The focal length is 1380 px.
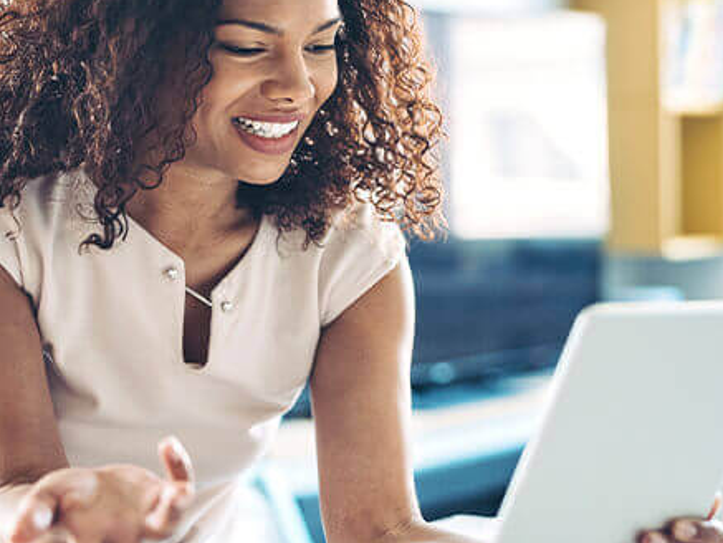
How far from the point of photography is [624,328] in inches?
31.4

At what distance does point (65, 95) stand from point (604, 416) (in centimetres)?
64

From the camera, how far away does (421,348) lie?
3062mm

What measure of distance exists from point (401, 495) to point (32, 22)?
54 centimetres

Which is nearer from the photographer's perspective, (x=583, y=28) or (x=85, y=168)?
(x=85, y=168)

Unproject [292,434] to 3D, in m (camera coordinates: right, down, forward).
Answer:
(-0.14, 0.32, 2.71)

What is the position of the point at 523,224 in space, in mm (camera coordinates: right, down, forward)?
(388, -113, 3331)

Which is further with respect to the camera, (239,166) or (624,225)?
(624,225)

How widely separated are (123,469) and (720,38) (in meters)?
3.31

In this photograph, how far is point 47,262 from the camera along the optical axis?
1.21 m

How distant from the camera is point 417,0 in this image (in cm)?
326

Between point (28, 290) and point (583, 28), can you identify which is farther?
point (583, 28)

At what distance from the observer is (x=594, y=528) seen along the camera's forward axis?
0.88 metres

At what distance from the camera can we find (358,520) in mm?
1202

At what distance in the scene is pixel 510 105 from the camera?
3.29 meters

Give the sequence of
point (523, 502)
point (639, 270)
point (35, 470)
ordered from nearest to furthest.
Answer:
point (523, 502) < point (35, 470) < point (639, 270)

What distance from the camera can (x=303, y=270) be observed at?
1.30 meters

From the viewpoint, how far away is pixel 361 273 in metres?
1.32

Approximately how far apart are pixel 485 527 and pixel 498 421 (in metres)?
1.69

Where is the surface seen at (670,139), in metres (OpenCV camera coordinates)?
(0.85, -0.36, 3.81)

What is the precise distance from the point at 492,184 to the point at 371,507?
2081 millimetres

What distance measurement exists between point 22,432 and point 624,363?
1.62 ft

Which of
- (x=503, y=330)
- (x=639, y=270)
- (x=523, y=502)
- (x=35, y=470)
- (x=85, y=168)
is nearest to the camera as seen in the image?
(x=523, y=502)
